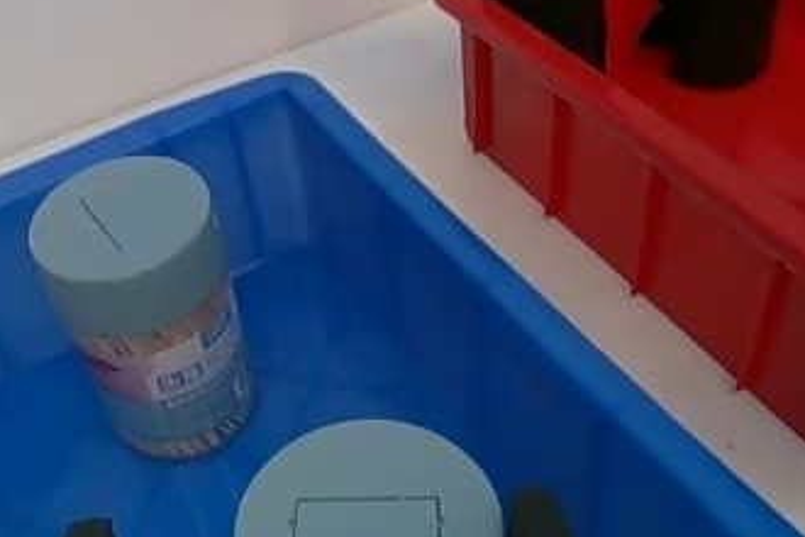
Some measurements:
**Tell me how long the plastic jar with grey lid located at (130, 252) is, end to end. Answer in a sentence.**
I'd guess 0.090m.

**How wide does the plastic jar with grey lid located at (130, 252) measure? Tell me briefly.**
0.043m, roughly.

